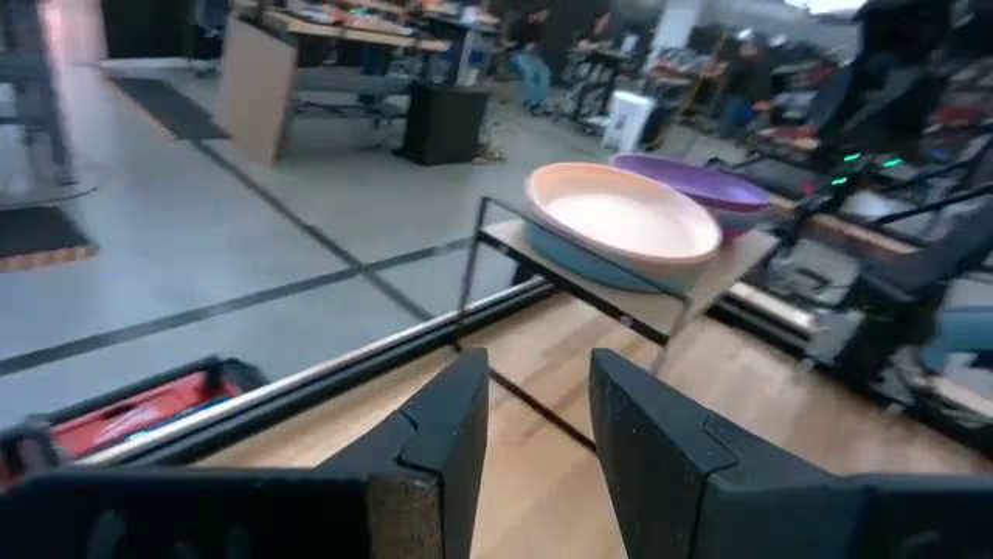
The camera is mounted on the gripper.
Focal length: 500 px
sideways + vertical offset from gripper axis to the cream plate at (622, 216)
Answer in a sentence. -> It's 10.8 centimeters to the right and 5.0 centimeters down in the gripper's frame.
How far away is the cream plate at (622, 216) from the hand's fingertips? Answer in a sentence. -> Measured at the fingertips, my distance to the cream plate at (622, 216) is 40.2 centimeters.
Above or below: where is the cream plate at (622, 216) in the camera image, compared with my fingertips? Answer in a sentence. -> In the camera image, the cream plate at (622, 216) is above the fingertips.
